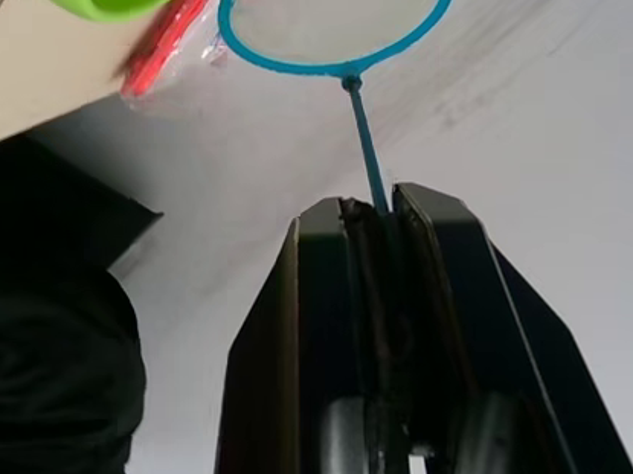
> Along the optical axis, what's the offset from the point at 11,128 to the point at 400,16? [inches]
-9.8 inches
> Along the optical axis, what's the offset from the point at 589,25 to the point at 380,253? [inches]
-21.9 inches
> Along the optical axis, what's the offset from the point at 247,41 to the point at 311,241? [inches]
-3.6 inches
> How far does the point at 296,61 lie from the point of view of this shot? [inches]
6.6 inches
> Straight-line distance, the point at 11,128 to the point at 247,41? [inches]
13.2 inches
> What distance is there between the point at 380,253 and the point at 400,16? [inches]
5.1 inches
